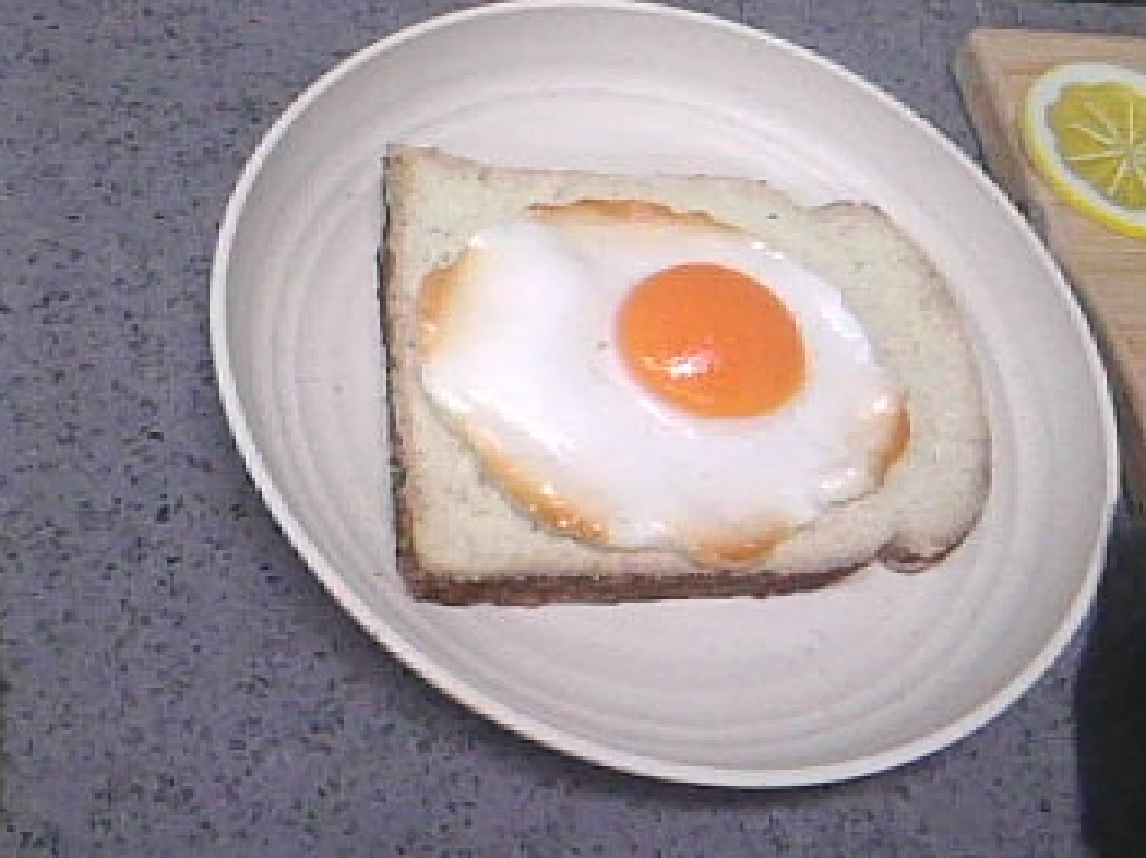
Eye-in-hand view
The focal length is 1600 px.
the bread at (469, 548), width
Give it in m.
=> 0.135
